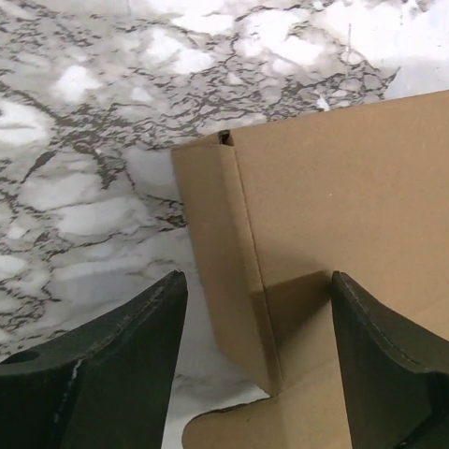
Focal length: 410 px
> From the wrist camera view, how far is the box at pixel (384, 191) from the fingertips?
6.1 cm
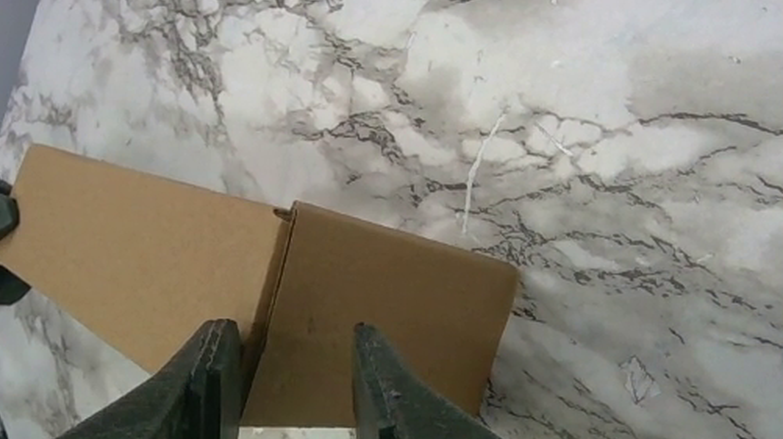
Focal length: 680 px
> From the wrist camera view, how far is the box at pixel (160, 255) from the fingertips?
5.4 cm
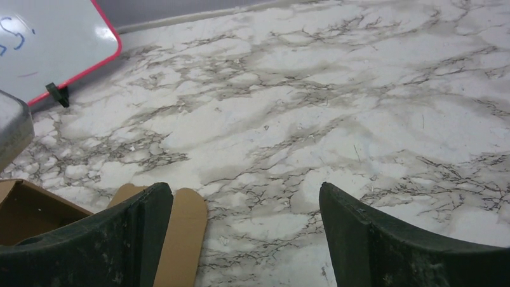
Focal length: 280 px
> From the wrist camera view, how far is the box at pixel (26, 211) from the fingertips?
24.7 cm
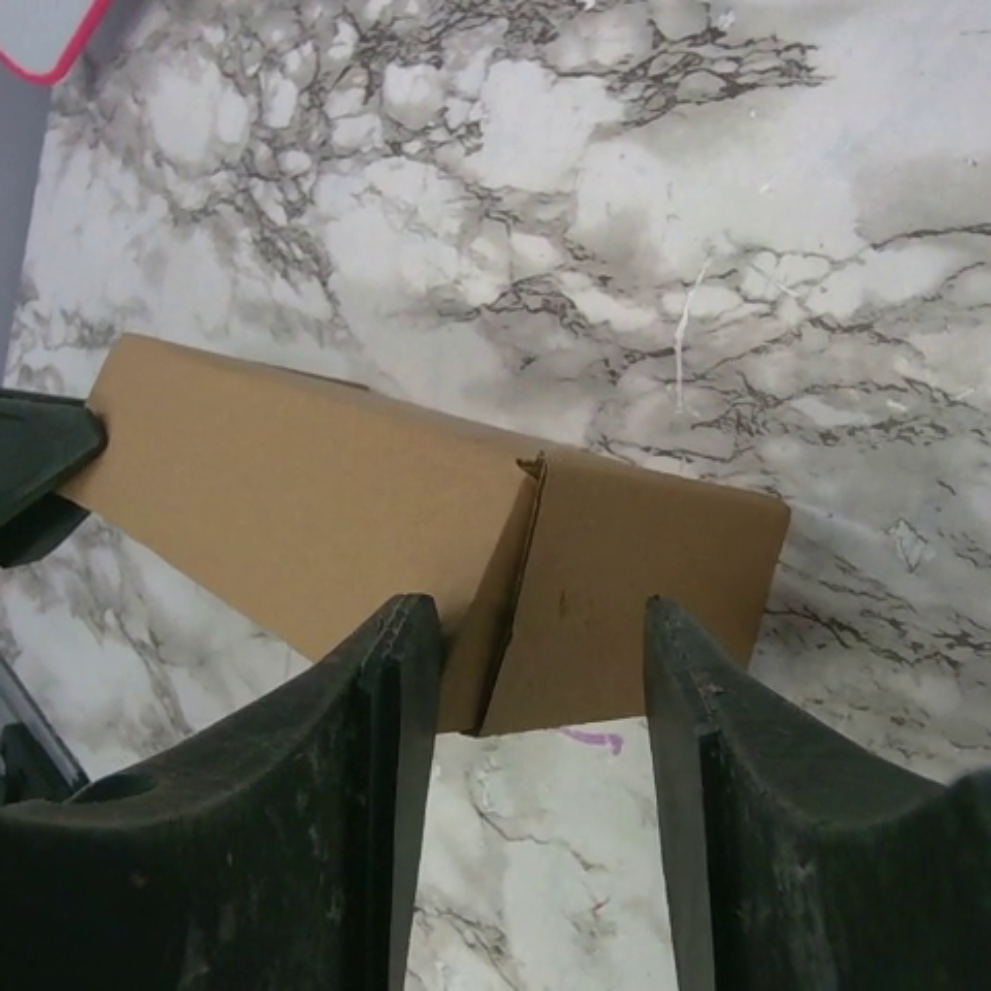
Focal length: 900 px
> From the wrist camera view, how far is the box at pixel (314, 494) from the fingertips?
6.2 cm
